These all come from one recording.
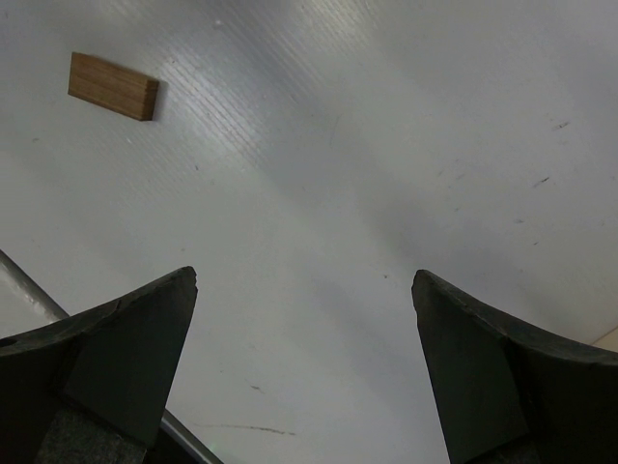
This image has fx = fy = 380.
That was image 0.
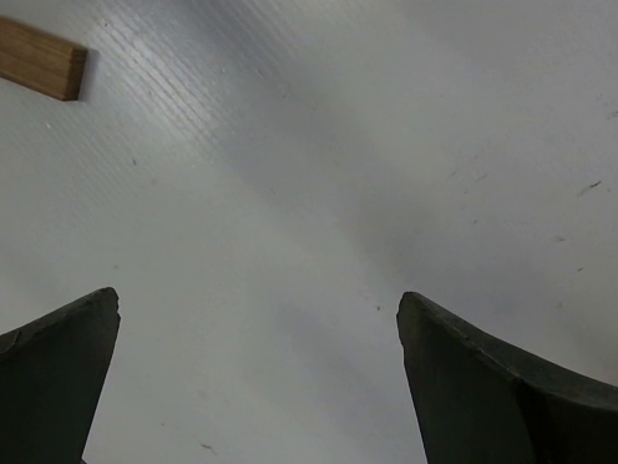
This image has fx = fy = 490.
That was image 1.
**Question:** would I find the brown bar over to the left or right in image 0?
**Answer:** Left

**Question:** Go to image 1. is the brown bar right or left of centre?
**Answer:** Left

